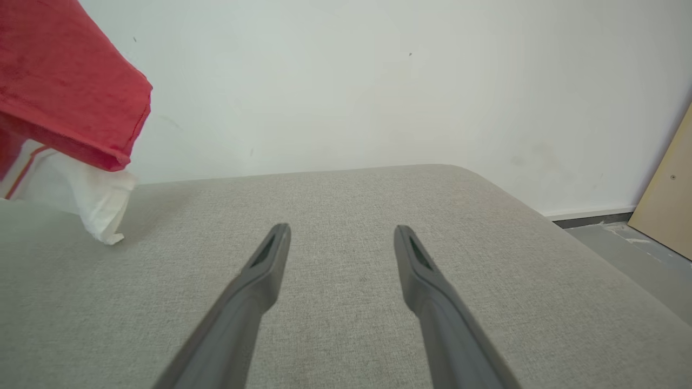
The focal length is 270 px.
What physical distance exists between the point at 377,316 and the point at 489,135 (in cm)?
66.3

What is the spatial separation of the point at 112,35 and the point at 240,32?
0.783 feet

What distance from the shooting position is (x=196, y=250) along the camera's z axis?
0.867 feet

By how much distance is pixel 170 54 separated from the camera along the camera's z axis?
51.2cm

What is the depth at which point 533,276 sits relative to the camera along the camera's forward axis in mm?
244

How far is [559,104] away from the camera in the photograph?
2.268 feet

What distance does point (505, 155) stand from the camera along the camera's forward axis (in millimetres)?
738

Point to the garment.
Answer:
(65, 92)

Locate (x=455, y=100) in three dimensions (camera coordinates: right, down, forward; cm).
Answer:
(27.4, -22.9, 64.3)

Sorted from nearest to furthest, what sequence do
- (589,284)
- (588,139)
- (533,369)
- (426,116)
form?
1. (533,369)
2. (589,284)
3. (426,116)
4. (588,139)

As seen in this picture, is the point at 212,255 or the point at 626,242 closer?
the point at 212,255

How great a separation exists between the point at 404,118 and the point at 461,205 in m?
0.347

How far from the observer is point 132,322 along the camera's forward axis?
0.645 ft

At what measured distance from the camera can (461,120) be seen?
2.196 feet

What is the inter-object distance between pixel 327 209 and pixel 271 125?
0.351 meters

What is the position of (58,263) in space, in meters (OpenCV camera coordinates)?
(-0.279, 0.067, 0.248)

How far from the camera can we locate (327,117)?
616mm

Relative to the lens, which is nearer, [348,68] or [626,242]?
[348,68]
